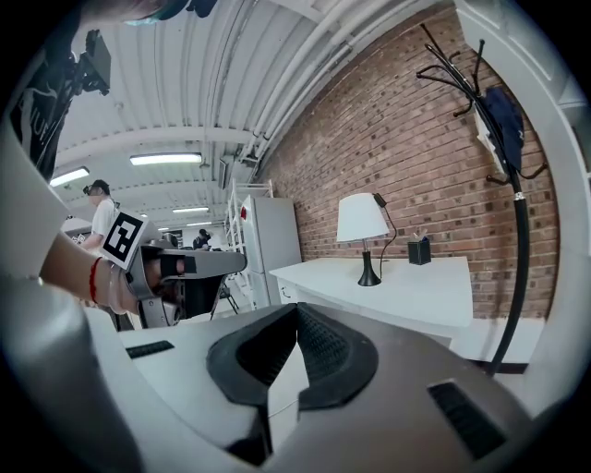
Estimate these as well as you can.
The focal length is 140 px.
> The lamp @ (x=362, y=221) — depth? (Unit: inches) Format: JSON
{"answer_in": 19}
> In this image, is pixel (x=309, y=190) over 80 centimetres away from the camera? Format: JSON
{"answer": true}
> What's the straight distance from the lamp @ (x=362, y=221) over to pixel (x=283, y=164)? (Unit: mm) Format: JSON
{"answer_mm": 1872}
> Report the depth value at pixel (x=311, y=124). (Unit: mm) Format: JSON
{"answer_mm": 1336}
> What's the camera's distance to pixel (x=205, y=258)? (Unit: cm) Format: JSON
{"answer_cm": 15}
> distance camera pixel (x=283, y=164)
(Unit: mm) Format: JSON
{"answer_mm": 1981}
